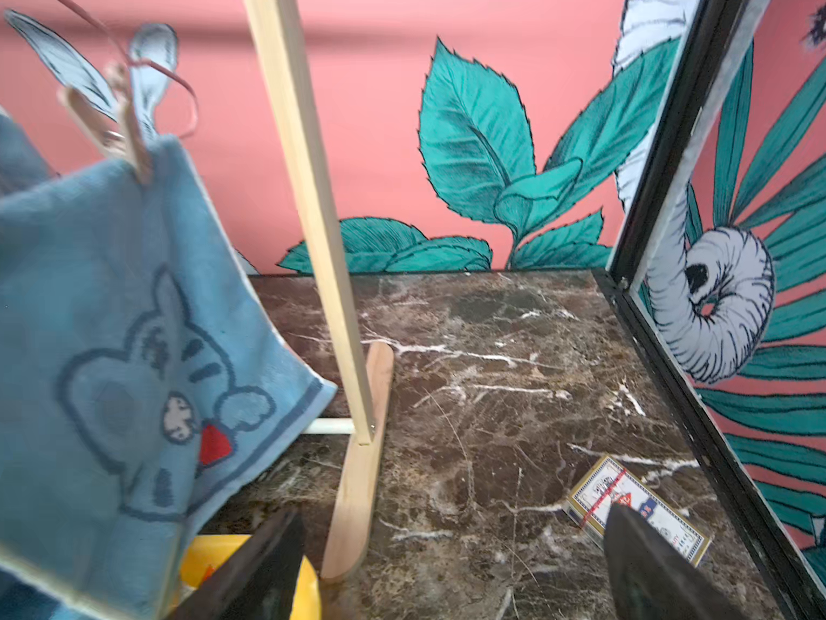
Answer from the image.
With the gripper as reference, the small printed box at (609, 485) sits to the right.
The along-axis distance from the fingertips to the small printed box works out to 14 cm.
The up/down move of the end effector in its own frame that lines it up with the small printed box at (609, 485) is 16 cm down.
